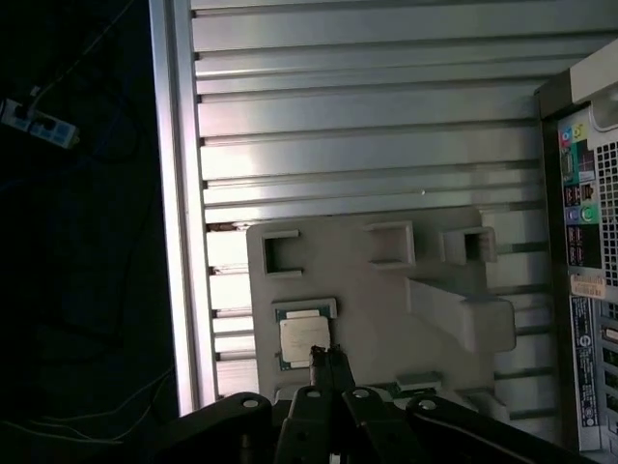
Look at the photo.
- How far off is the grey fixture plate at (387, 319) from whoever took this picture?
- About 35.1cm.
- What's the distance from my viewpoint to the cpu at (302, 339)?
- About 33.3cm.
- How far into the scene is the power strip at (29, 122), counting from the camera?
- About 114.4cm.
